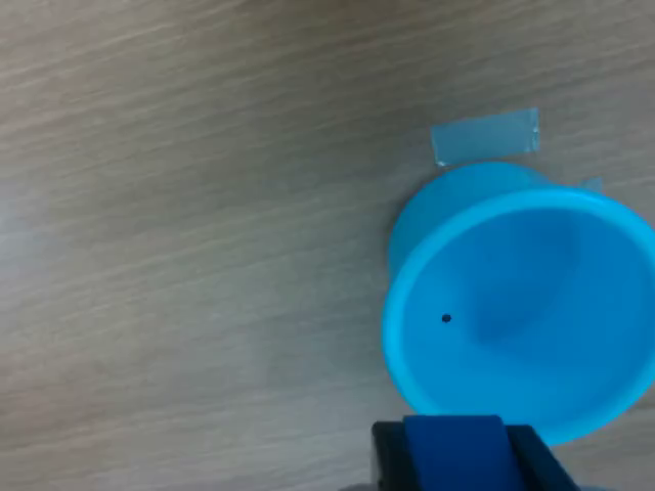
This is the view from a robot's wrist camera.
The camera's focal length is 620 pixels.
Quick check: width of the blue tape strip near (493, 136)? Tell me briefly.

That'd be about 0.7in.

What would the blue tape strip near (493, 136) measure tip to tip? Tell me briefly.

Around 1.7in long.

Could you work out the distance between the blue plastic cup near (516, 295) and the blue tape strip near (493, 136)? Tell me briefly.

2.9in

